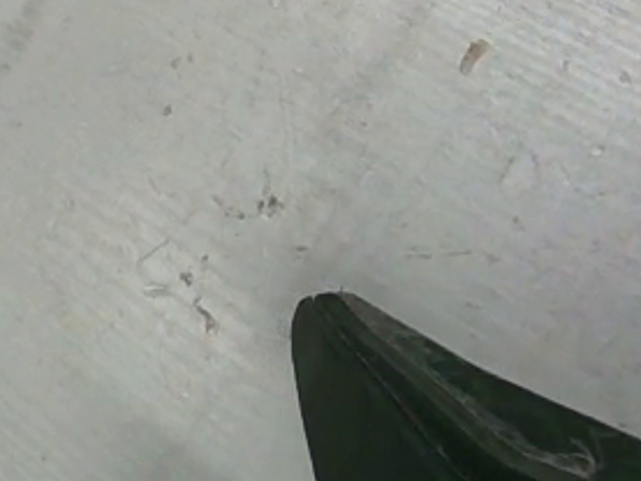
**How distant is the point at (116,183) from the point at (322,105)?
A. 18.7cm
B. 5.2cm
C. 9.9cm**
B

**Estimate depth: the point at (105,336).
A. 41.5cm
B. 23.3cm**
B

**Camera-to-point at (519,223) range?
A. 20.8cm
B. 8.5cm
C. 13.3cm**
A

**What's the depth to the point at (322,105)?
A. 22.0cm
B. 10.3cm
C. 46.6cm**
A

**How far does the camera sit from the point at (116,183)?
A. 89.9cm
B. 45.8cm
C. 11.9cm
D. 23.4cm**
D

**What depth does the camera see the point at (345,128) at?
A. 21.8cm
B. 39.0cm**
A

